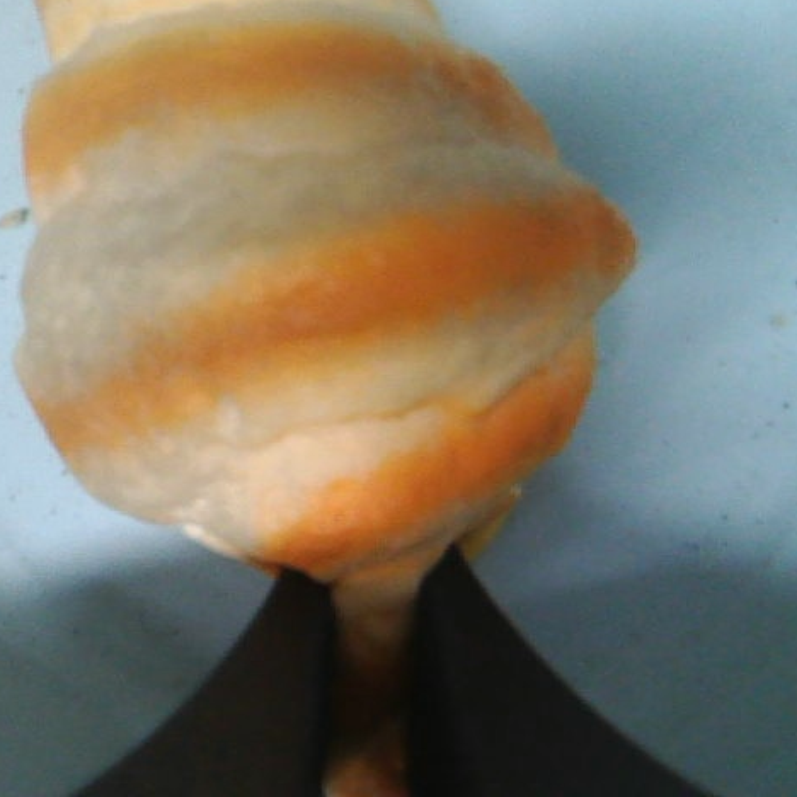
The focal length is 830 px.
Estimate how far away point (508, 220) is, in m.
0.095
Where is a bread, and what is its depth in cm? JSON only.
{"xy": [314, 305], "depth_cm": 8.8}
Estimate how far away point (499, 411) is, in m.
0.099
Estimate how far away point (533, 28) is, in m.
0.152
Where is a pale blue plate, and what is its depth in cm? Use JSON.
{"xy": [748, 235], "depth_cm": 14.5}
